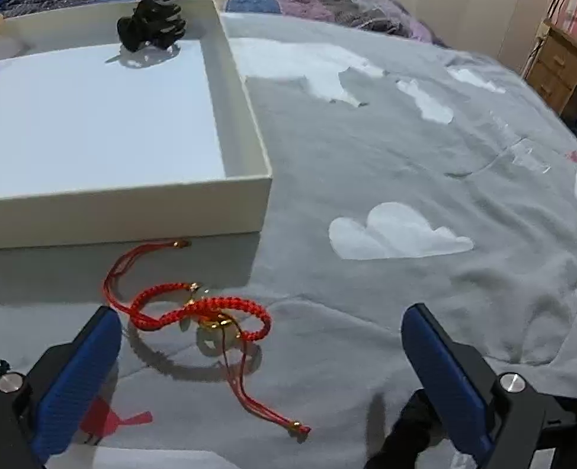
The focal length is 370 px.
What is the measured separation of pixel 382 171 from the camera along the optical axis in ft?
0.680

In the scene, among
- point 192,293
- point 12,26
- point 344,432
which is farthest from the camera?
point 12,26

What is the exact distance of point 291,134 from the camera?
0.214 metres

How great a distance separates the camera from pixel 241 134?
172mm

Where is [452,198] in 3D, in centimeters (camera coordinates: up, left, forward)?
(2.0, -9.9, 20.3)

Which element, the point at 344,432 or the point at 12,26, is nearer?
the point at 344,432

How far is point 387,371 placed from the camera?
0.134m

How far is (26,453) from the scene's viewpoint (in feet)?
0.148

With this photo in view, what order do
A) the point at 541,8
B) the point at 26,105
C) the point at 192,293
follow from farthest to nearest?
the point at 541,8 → the point at 26,105 → the point at 192,293

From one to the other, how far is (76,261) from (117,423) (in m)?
0.071

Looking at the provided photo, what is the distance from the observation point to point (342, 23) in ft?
2.980

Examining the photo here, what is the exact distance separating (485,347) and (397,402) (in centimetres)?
5.4

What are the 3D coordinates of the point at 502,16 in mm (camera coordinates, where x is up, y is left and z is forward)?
(1500, -1586, 1948)

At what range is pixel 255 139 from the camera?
15.4 centimetres

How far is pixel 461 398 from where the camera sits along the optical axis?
7.6cm

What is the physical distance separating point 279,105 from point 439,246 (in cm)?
13.6

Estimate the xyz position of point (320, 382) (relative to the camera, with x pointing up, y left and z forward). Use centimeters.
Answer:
(-5.5, -1.3, 12.7)

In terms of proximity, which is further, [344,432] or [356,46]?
[356,46]

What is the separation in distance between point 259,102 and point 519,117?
10.52 inches

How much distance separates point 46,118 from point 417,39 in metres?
1.116

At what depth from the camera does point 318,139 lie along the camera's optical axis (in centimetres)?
21.5

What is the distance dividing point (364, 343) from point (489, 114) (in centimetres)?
25.9

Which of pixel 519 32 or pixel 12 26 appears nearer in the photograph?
pixel 12 26
